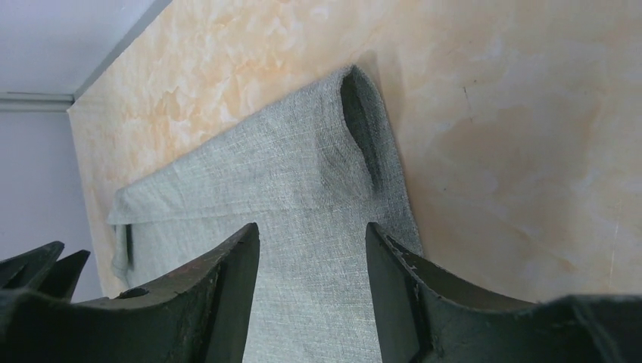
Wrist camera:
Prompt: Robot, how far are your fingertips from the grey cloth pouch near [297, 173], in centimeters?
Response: 5cm

